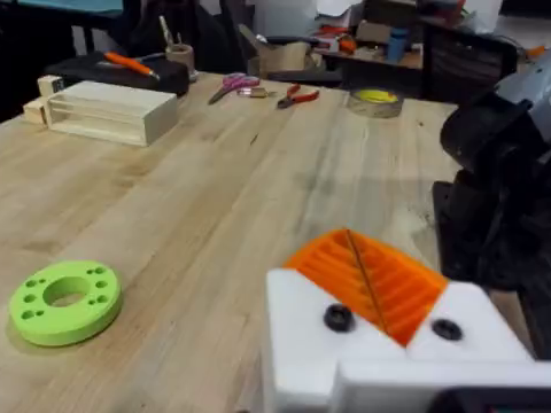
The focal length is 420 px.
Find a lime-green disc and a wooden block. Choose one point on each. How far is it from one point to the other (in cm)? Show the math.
Lime-green disc: at (52, 326), depth ≈ 32.8 cm
Wooden block: at (110, 113), depth ≈ 65.4 cm
Offset across the image ≈ 25.1 cm
Depth offset = 65.4 - 32.8 = 32.6 cm
Straight-line distance = √(offset across the image² + depth offset²) = √(25.1² + 32.6²) = 41.1 cm
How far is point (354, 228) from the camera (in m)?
0.489
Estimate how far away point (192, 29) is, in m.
1.514
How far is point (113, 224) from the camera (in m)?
0.477
